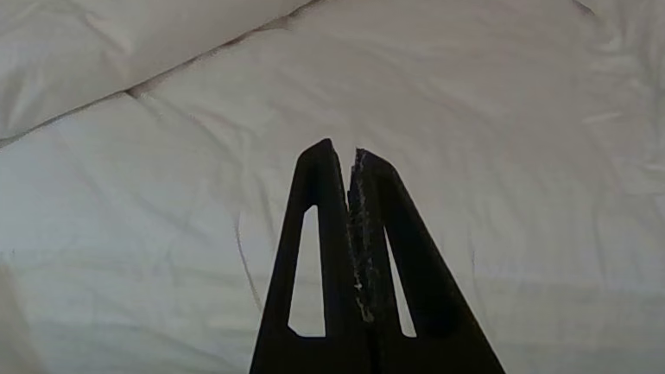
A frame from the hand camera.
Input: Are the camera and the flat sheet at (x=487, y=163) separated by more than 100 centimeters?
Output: Nope.
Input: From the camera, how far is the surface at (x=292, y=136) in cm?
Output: Approximately 47.8 centimeters.
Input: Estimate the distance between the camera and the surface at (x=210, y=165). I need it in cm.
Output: Approximately 45.5 centimeters.
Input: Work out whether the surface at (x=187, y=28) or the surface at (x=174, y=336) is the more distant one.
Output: The surface at (x=187, y=28).
